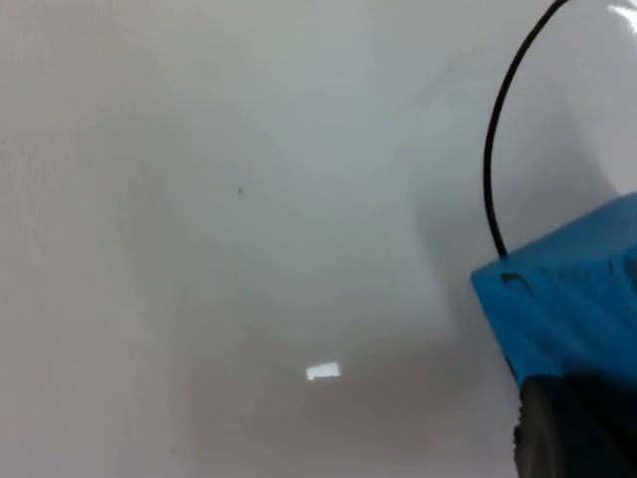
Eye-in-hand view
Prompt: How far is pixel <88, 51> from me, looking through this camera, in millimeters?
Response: 139 millimeters.

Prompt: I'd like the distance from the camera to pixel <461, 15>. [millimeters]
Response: 171 millimeters.

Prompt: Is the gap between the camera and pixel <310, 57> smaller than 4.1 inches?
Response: no

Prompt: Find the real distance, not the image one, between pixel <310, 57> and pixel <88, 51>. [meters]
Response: About 0.053 meters, straight-line.

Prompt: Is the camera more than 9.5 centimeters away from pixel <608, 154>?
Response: yes

